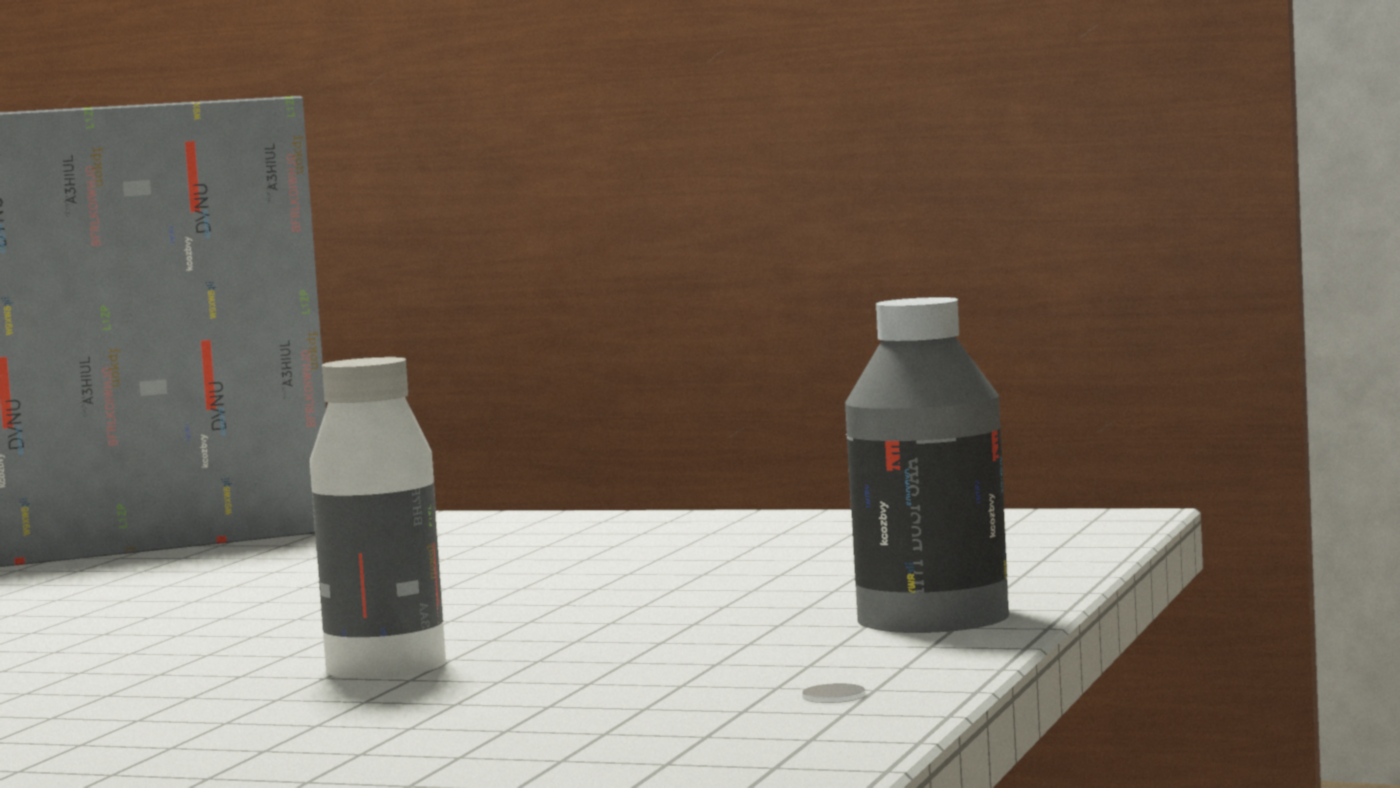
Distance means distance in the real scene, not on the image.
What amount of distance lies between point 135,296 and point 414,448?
0.363 m

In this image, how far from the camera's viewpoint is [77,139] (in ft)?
4.093

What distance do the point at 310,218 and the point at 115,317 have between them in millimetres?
105

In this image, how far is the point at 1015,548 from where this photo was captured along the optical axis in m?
1.136

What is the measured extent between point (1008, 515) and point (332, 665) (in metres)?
0.390

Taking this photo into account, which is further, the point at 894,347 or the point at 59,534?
the point at 59,534

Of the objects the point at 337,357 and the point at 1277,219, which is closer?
the point at 1277,219

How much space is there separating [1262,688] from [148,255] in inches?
26.09

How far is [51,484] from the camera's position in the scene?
49.46 inches

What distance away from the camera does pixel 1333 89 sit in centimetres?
377.2

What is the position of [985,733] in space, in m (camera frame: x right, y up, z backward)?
(0.091, -0.108, -0.846)

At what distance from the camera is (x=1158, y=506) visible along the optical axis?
149.6 cm

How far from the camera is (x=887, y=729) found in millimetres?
822

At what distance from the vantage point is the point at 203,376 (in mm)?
1275

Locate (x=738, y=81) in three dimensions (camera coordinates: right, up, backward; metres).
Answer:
(0.023, 0.183, -1.553)

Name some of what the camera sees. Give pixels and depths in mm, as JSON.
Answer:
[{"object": "coin", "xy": [833, 693], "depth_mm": 867}]

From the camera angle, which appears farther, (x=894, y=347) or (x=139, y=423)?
(x=139, y=423)

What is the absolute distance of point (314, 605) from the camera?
1100mm
